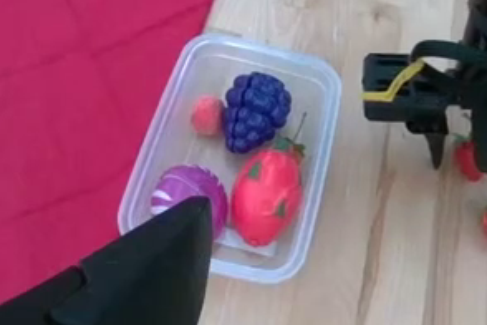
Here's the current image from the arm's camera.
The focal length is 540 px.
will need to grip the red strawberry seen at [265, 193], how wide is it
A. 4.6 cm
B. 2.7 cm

A.

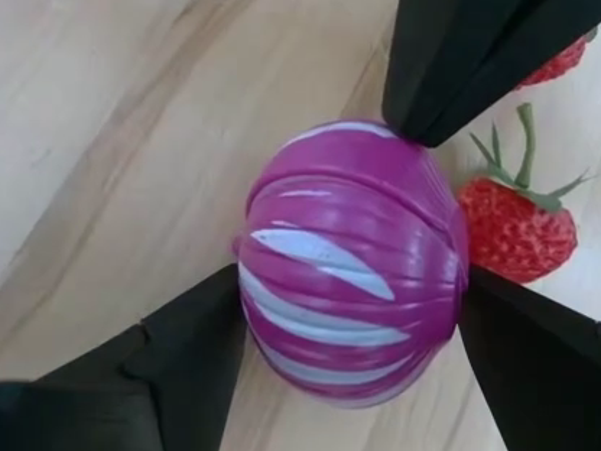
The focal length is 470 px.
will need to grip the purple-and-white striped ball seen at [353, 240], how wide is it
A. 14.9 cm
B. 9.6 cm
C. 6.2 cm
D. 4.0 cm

D.

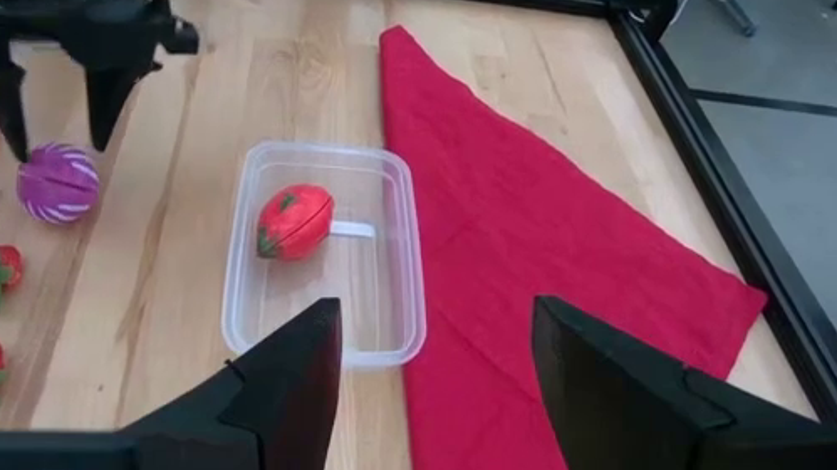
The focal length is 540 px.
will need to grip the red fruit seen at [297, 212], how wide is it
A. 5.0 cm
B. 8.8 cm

A.

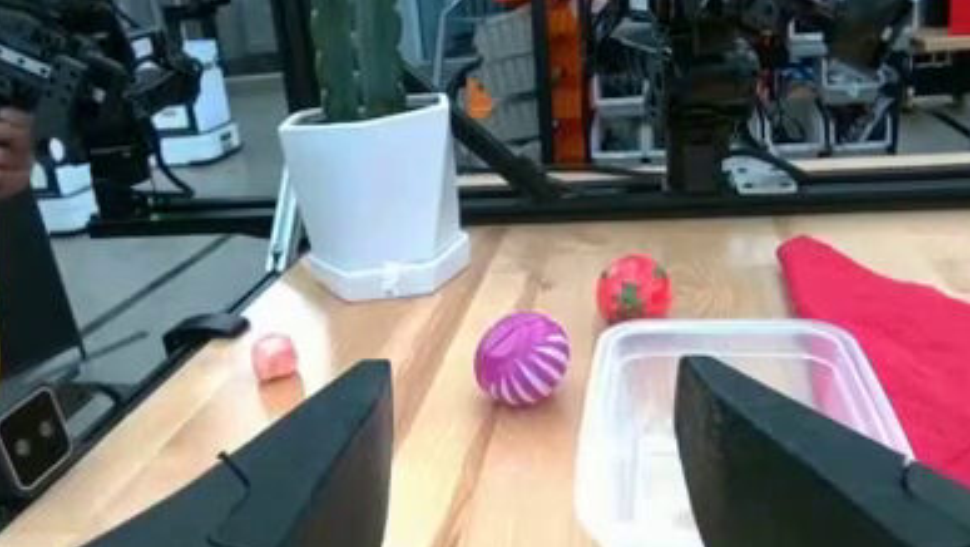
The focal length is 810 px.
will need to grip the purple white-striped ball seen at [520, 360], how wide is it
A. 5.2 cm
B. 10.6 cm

A.

